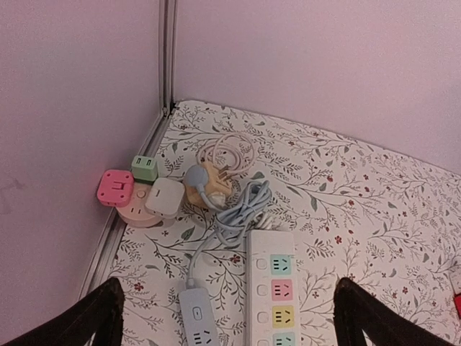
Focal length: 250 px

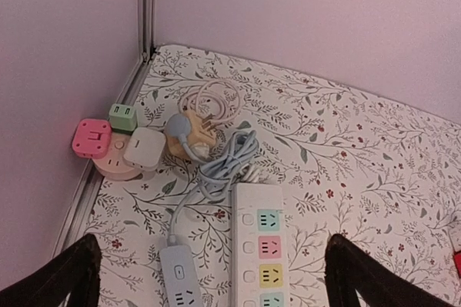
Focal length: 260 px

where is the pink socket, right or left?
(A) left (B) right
(A) left
